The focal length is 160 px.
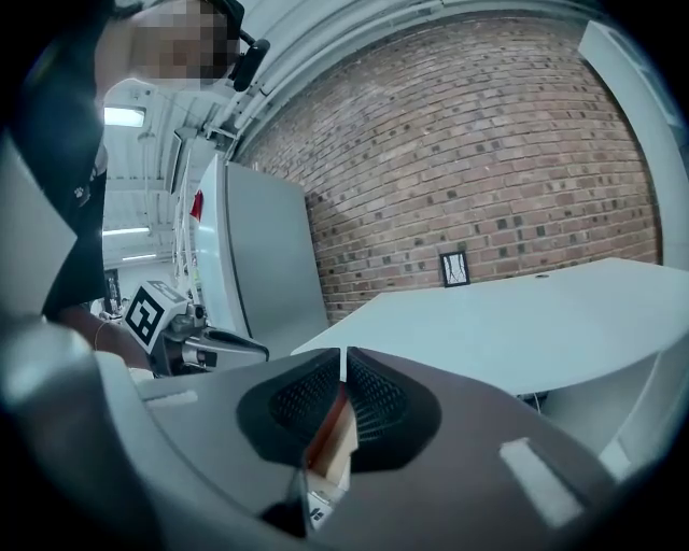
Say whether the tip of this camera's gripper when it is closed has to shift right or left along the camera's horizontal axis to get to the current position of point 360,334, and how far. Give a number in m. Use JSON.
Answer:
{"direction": "right", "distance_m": 0.050}

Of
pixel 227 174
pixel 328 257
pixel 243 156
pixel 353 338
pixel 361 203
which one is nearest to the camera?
pixel 353 338

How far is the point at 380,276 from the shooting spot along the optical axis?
84.8cm

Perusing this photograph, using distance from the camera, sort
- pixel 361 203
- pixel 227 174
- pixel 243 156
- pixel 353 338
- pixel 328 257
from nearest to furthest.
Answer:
1. pixel 353 338
2. pixel 227 174
3. pixel 361 203
4. pixel 328 257
5. pixel 243 156

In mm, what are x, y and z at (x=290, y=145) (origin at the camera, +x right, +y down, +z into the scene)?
(-432, -1009, 1073)

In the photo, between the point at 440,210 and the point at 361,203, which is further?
the point at 361,203

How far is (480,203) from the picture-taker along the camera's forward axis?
0.542m

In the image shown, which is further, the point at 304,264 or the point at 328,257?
the point at 328,257

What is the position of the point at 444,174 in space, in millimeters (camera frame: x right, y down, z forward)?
(449, -438, 602)

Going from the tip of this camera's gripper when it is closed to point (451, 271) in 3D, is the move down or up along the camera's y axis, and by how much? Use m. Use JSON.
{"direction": "up", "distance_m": 0.054}

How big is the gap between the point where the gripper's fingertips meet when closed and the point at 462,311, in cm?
44.3

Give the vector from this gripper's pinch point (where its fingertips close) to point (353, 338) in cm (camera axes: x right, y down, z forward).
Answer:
(3.1, 12.0, 29.8)

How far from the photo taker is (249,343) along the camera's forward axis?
198mm

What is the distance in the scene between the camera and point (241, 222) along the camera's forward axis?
62.1cm

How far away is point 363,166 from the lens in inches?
31.52

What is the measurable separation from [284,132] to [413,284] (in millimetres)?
1549

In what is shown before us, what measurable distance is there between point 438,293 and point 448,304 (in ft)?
0.483

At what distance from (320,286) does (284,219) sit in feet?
1.469

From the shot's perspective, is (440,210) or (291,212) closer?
(440,210)

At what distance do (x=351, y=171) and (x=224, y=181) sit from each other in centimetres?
65.4

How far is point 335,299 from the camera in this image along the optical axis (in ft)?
3.406

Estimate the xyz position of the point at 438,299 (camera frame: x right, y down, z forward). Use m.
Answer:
(0.341, 0.101, 0.536)

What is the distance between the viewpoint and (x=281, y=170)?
3.794ft

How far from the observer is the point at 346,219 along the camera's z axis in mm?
911

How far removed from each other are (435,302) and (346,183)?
77.9 centimetres

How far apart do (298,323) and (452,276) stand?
30.60 inches

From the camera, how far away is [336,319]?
1.055 meters
